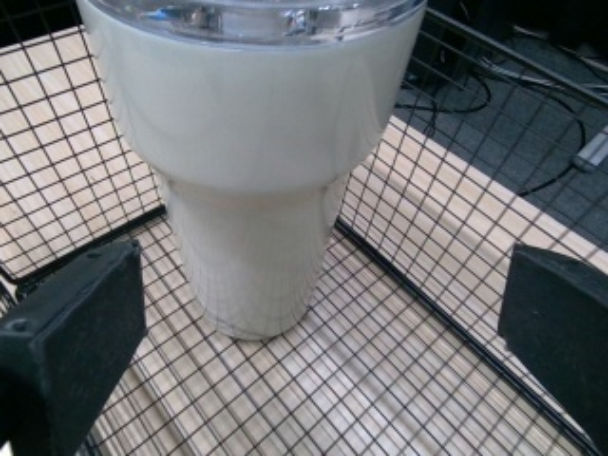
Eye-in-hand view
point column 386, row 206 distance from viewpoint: 327 mm
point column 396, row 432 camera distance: 227 mm
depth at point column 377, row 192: 335 mm
